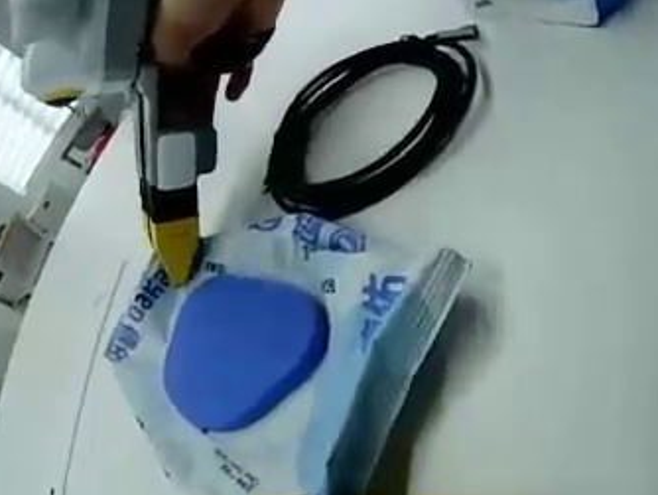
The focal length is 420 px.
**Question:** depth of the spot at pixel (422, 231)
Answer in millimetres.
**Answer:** Roughly 165 mm

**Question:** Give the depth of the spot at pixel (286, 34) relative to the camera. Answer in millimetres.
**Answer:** Roughly 442 mm

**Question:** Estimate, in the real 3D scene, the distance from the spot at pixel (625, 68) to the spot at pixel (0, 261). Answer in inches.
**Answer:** Roughly 126.6 in

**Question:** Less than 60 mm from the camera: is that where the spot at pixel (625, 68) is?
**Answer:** No

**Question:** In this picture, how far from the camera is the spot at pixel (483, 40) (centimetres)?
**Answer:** Roughly 21.3 cm

